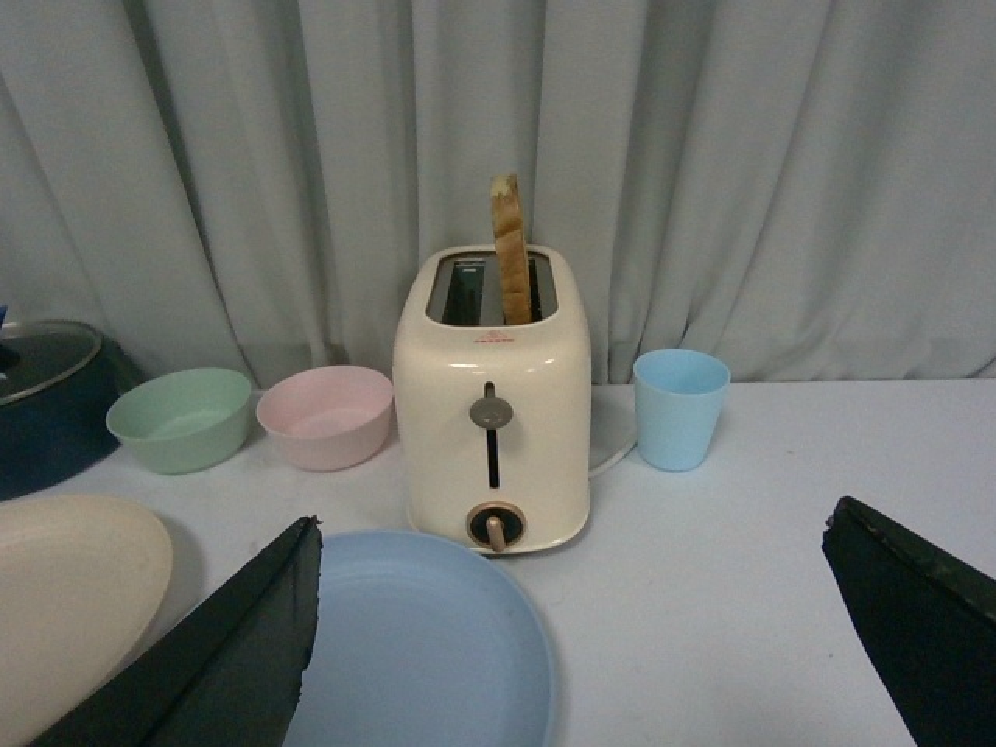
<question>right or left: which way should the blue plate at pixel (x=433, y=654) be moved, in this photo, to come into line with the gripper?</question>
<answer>right</answer>
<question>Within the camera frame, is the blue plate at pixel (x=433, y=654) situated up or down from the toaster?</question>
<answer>down</answer>
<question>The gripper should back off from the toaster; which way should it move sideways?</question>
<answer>right</answer>
